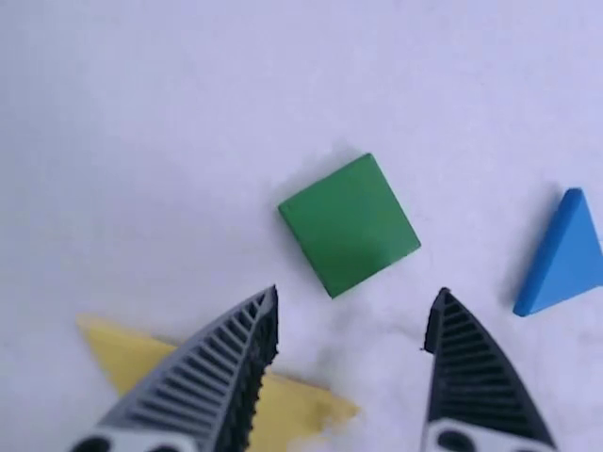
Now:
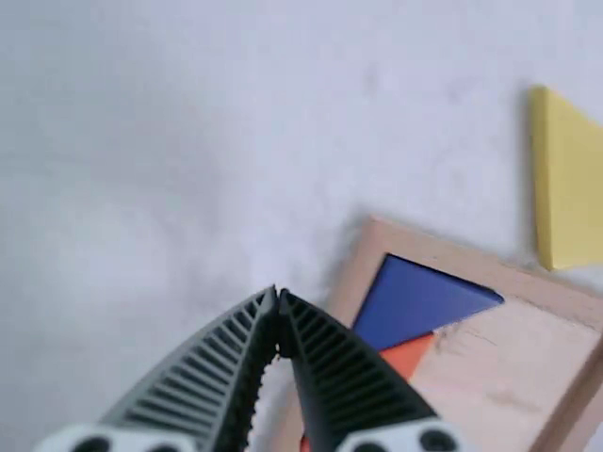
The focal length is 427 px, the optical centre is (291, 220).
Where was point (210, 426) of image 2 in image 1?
on the gripper
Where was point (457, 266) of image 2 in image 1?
out of view
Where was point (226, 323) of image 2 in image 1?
on the gripper
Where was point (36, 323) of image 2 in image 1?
out of view
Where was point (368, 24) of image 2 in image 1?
out of view
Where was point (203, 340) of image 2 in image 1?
on the gripper
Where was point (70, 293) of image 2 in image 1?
out of view
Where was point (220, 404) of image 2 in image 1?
on the gripper
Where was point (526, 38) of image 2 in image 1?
[67, 293]
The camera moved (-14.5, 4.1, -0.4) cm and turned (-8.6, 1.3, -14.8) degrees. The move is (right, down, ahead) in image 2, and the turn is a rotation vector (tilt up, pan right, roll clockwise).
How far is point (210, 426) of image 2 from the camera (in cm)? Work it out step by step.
In image 1: it moves with the camera, so can't triangulate
Estimated depth ≈ 8.2 cm
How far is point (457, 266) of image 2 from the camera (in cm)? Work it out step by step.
In image 1: out of view, so can't triangulate
Estimated depth ≈ 15.1 cm
